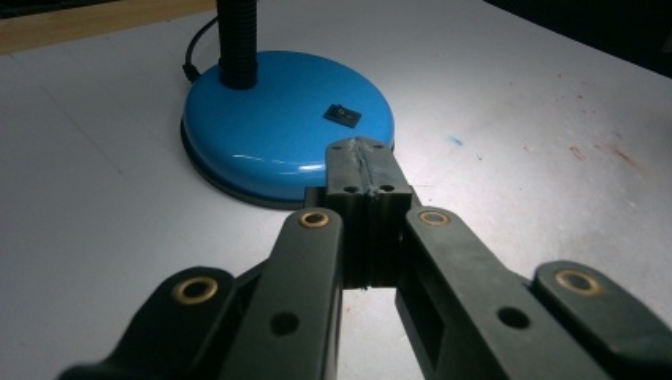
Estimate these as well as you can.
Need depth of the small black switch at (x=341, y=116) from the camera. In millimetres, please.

221mm

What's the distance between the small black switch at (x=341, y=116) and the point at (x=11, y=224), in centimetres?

18.2cm

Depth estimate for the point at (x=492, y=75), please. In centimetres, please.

34.7cm

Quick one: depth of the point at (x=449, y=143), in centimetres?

26.3cm

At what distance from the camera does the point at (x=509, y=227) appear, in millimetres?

216mm

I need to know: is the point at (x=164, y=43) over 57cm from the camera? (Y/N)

N

